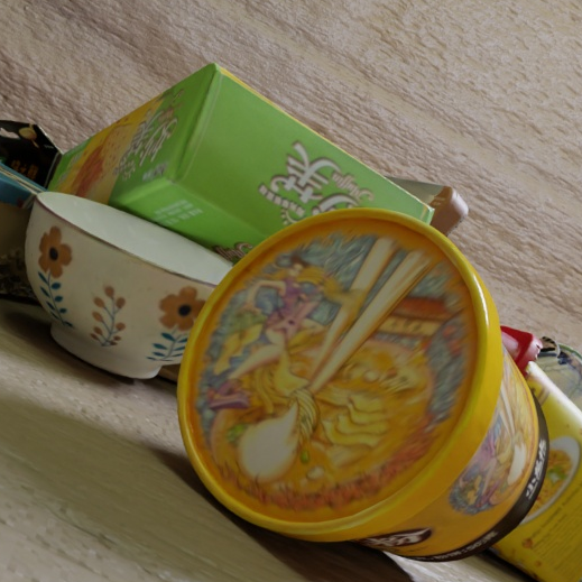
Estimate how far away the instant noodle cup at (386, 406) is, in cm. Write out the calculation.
Endpoints: (177, 418), (544, 418)
True size ≈ 14.0 cm
Size in the image = 544 − 177 = 367 px
Focal length ≈ 1030 px
Depth = focal length × true size / size in the image = 1030 × 14.0 / 367 = 39.3 cm
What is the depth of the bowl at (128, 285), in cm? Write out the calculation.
Endpoints: (33, 199), (219, 282)
True size ≈ 9.7 cm
Size in the image = √((219 − 33)² + (282 − 199)²) = 204 px
Depth = focal length × true size / size in the image = 1030 × 9.7 / 204 = 49.0 cm
